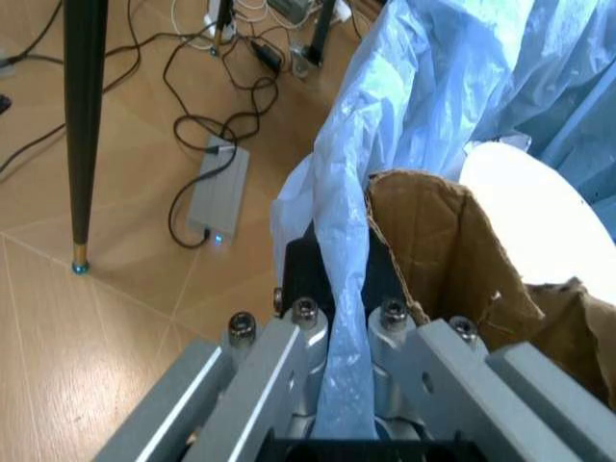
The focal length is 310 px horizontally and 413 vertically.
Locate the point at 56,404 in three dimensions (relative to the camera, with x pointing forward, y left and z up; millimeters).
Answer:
(654, 529, -266)

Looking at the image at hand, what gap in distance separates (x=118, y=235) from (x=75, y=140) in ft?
1.17

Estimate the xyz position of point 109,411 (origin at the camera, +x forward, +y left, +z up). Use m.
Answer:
(0.683, 0.436, -0.289)

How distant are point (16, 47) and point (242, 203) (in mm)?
734

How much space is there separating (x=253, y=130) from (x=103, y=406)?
792 millimetres

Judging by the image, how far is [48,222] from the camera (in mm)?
778

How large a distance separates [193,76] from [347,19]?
0.97 metres

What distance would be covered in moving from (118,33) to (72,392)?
89.8 cm

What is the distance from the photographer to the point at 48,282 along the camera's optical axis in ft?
2.40

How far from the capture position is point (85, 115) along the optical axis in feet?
1.61

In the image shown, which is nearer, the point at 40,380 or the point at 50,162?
the point at 40,380

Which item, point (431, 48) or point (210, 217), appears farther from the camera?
point (210, 217)

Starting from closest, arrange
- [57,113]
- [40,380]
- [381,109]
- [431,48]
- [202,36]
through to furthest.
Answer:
[381,109], [431,48], [40,380], [57,113], [202,36]

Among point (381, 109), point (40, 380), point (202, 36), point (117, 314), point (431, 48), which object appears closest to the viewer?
point (381, 109)

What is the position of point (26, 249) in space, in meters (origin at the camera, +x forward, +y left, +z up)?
(0.739, 0.670, -0.023)

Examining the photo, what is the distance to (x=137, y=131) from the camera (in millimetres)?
968

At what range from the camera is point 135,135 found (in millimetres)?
963

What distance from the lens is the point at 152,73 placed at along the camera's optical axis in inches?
42.30

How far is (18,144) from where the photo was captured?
2.680 ft

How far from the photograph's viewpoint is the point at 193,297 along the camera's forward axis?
2.780 feet

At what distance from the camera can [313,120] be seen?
51.81 inches

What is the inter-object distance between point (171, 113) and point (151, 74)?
0.451 ft
